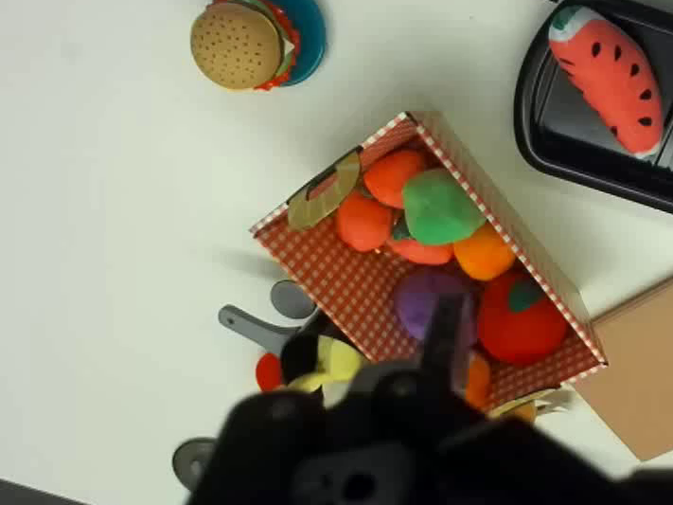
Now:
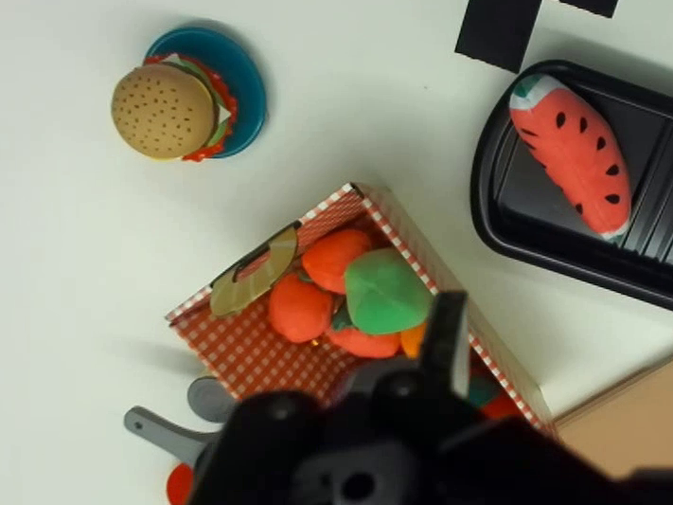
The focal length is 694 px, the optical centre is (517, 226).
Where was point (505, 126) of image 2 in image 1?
[545, 55]
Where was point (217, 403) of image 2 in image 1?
[296, 302]
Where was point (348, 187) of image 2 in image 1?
[403, 115]
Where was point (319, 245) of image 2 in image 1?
[379, 165]
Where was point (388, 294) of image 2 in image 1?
[441, 210]
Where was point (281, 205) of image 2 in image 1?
[344, 128]
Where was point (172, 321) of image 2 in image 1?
[255, 233]
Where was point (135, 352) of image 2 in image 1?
[223, 259]
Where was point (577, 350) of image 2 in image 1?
[613, 257]
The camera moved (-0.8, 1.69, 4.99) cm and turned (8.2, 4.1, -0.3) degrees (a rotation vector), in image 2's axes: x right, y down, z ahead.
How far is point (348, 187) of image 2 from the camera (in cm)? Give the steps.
Same point in image 1: (403, 115)
Lens distortion: small
Without the rotation = (403, 115) rotated by (-8.2, -4.1, 0.3) degrees = (353, 214)
Disparity in y = 214 - 187 = 27 px
Pixels from centre = 214 - 226 = -12 px
Depth = (focal length · move down - pixels from centre · move ahead) / disparity = (694 · 1.69 - (-12) · 4.99) / 27 = (1172.86 - (-59.88)) / 27 = 1232.74 / 27 = 45.7 cm
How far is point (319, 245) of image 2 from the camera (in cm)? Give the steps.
Same point in image 1: (379, 165)
Lens distortion: small
Without the rotation = (379, 165) rotated by (-8.2, -4.1, 0.3) degrees = (327, 264)
Disparity in y = 264 - 245 = 19 px
Pixels from centre = 264 - 226 = 38 px
Depth = (focal length · move down - pixels from centre · move ahead) / disparity = (694 · 1.69 - 38 · 4.99) / 19 = (1172.86 - 189.62) / 19 = 983.24 / 19 = 51.7 cm
